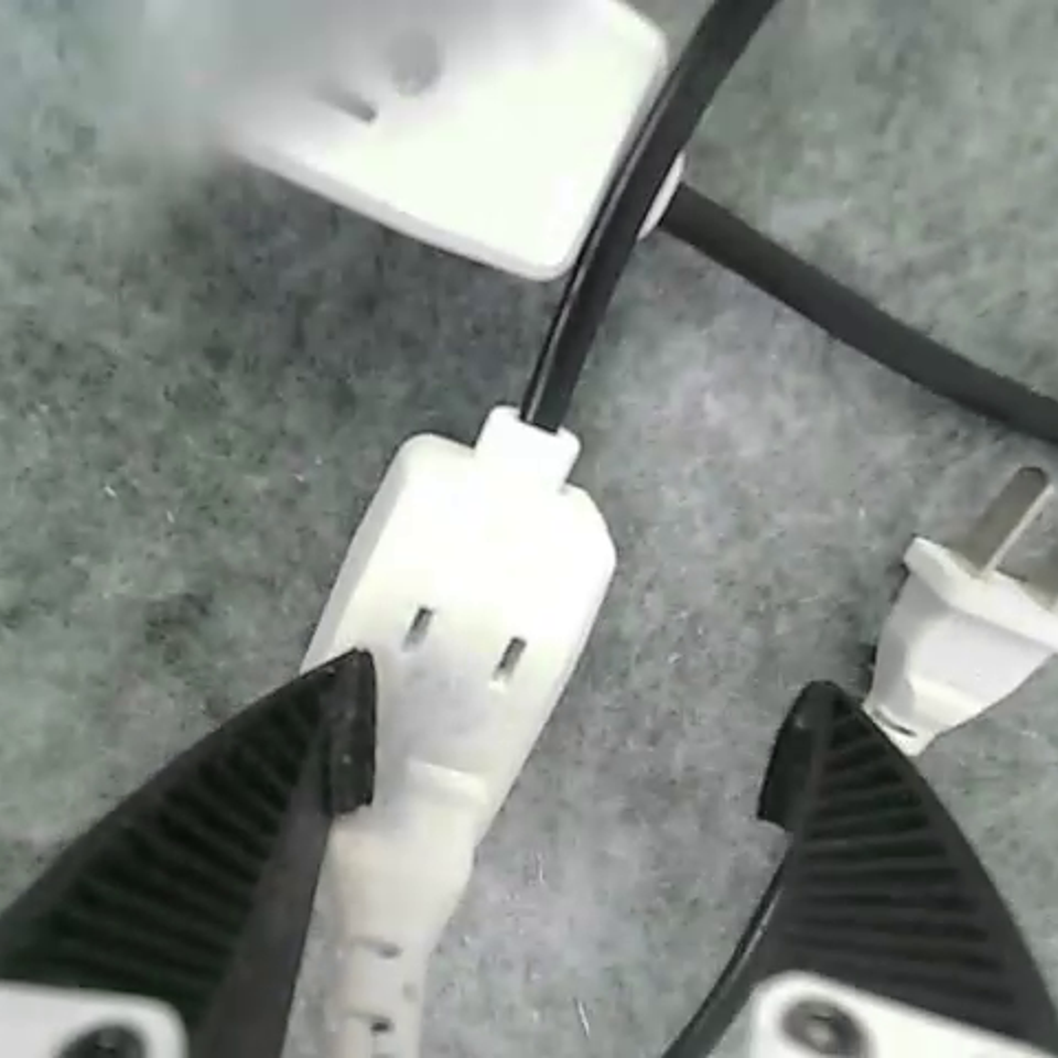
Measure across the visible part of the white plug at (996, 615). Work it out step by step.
Actual size ~ 2.0 cm
Edge pixels: (951, 547), (1033, 672)
Size in pixels = sqrt((1033 - 951)**2 + (672 - 547)**2) = 149 px
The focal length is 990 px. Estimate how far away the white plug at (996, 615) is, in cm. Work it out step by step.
Distance from the camera = focal length * actual size / size in pixels = 990 * 2.0 / 149 = 13.3 cm
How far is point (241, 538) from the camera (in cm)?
13.4
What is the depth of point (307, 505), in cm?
13.3
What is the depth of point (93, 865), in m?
0.09
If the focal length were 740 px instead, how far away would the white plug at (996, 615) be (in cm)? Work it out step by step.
Distance from the camera = focal length * actual size / size in pixels = 740 * 2.0 / 149 = 9.9 cm
